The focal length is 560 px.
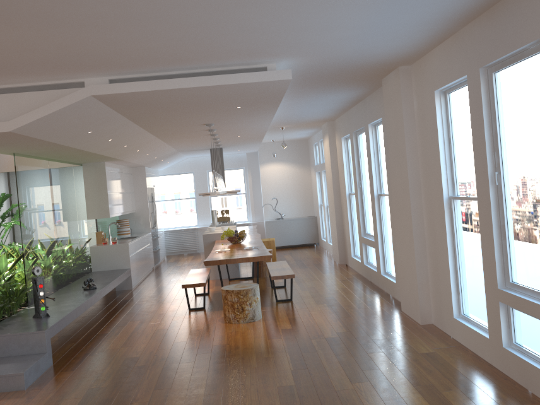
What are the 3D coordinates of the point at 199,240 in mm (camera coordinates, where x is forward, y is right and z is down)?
(14901, -1894, 1017)

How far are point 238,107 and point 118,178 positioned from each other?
4.96 m

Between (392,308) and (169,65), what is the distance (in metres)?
3.90

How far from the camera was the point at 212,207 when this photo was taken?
49.2 feet

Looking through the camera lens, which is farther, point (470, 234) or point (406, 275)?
point (406, 275)

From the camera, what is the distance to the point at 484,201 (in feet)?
14.4

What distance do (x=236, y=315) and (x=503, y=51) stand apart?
4140 mm

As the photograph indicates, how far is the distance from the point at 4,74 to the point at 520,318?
14.8 ft

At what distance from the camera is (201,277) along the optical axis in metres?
7.93

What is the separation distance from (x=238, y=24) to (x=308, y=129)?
802cm

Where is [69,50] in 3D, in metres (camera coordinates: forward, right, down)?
(4.08, -1.48, -1.12)

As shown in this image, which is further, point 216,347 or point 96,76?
point 216,347

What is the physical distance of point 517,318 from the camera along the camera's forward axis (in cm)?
420

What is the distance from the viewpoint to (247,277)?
9.84 m

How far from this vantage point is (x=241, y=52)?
15.1 feet

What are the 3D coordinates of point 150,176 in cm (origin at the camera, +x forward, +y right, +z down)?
(1285, -276, -60)

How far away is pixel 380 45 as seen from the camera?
15.7 feet

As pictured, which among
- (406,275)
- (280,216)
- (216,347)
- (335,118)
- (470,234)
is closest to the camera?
(470,234)

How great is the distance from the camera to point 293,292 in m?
8.26

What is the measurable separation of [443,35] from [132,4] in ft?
8.76

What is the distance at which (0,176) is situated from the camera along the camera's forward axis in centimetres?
1025

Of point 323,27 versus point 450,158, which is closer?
point 323,27

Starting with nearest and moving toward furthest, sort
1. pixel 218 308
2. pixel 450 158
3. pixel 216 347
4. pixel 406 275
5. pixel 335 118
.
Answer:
pixel 450 158, pixel 216 347, pixel 406 275, pixel 218 308, pixel 335 118
